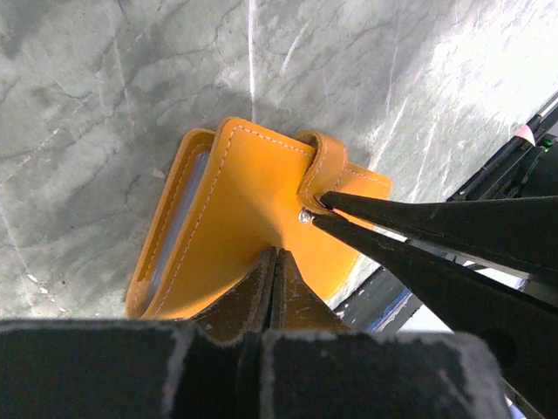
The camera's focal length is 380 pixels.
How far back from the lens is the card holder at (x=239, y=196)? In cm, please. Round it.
roughly 12 cm

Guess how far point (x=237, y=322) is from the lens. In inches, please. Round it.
roughly 3 in

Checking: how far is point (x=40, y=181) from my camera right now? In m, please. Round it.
roughly 0.10 m

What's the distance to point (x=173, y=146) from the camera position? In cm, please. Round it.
roughly 12 cm

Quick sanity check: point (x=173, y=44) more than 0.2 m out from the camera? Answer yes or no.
no

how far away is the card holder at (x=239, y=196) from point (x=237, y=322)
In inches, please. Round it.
roughly 2 in

